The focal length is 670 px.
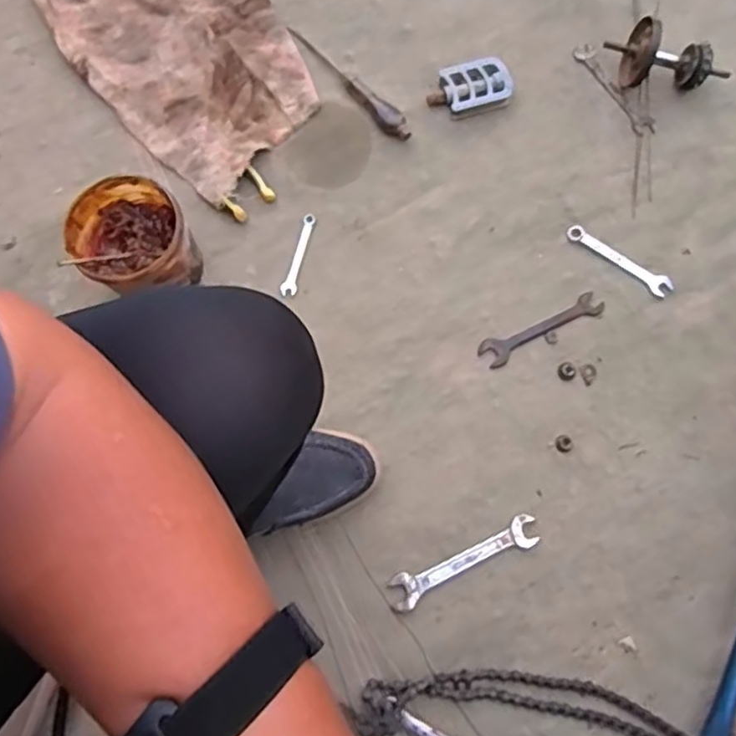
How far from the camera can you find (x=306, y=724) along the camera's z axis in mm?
251

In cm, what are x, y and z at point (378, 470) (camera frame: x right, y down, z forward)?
(1.2, 11.3, 76.1)

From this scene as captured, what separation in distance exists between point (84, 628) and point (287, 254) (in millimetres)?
644

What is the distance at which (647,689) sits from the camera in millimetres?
734

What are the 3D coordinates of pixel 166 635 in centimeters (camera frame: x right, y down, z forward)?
(-7.1, 9.3, 24.5)

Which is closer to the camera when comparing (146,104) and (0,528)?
(0,528)

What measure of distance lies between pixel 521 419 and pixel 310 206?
1.238 ft

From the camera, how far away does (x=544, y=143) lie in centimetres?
85.6

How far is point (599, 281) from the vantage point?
0.826 metres

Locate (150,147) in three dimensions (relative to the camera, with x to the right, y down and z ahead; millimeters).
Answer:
(-291, -295, 873)

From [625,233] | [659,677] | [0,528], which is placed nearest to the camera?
[0,528]

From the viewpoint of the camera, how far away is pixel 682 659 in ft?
2.377

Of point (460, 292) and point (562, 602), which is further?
point (460, 292)

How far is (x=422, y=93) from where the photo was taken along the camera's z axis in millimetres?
882

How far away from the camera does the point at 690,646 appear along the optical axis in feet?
2.380

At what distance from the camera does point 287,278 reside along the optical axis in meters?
0.834

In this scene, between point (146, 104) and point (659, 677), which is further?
point (146, 104)

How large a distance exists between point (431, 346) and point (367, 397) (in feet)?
0.332

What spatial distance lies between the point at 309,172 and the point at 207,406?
59.2cm

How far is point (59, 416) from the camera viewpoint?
0.248m

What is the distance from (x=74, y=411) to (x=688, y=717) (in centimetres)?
73.2

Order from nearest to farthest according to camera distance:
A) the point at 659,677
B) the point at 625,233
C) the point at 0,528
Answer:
the point at 0,528
the point at 659,677
the point at 625,233

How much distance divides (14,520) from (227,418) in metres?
0.119
